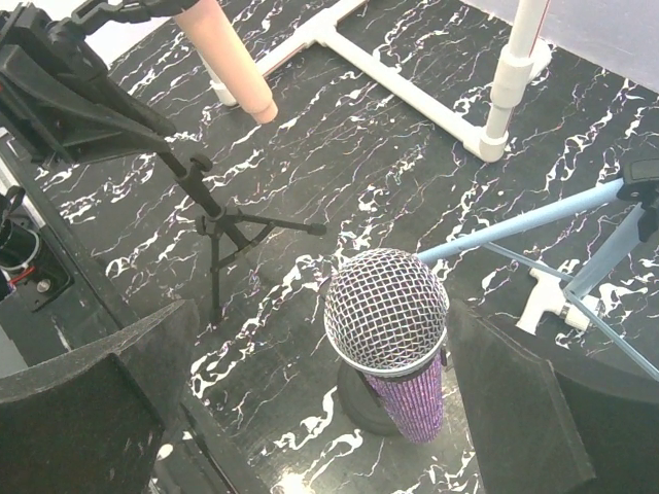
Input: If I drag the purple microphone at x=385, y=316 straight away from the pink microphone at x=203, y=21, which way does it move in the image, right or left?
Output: Right
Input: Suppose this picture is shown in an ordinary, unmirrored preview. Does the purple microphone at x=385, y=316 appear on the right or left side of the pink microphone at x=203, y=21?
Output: Right
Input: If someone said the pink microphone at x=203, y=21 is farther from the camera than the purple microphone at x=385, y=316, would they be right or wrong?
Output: Right
